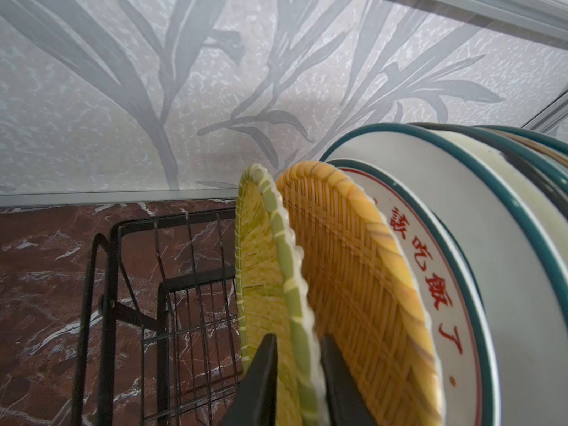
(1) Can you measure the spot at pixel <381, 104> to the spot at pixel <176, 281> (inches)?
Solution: 17.5 in
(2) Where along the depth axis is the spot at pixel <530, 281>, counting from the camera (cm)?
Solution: 7.0 cm
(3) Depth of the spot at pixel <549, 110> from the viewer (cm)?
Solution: 50.1 cm
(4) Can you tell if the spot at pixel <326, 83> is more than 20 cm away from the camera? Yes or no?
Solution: yes
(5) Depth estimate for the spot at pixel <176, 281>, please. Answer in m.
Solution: 0.358 m
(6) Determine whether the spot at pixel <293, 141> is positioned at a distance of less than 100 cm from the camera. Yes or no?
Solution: yes
